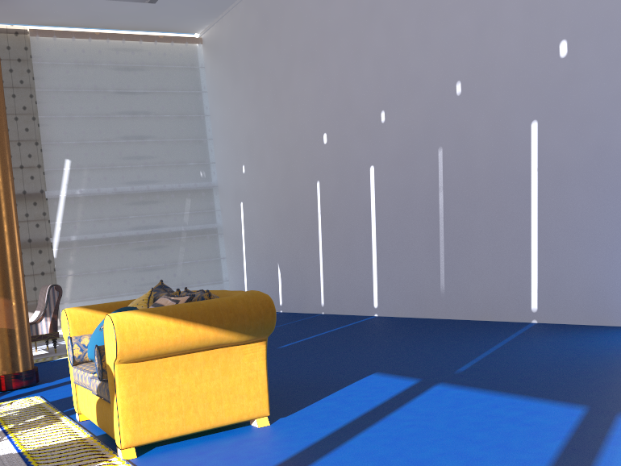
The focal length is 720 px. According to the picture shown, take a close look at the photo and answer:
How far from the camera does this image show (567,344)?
6.17 meters

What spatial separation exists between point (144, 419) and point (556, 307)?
4.93m

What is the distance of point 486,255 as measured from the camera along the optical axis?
8334 millimetres

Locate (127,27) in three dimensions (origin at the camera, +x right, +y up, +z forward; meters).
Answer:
(-3.61, 4.07, 14.16)

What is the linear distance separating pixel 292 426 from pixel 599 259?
4.06m

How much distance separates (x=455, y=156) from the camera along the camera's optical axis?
865 centimetres

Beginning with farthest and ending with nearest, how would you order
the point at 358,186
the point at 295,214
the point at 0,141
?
the point at 295,214, the point at 358,186, the point at 0,141

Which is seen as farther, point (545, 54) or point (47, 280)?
point (47, 280)

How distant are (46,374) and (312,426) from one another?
4831 millimetres

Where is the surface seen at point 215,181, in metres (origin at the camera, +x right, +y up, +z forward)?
(-1.99, 1.07, 15.00)

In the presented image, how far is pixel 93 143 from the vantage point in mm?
13810

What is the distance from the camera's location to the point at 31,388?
713 cm

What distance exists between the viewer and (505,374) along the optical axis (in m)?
5.20

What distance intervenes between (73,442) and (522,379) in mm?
3036

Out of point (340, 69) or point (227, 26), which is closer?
point (340, 69)

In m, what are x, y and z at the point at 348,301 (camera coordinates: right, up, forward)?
(0.59, -1.05, 11.00)

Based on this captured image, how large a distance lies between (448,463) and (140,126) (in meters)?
12.1

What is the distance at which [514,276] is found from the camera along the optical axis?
798 cm

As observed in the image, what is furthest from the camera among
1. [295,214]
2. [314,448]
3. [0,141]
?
[295,214]

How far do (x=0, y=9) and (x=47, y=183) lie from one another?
3.13m

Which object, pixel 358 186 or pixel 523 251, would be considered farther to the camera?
pixel 358 186

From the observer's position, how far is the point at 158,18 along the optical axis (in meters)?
13.9

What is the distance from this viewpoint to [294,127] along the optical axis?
39.3 feet
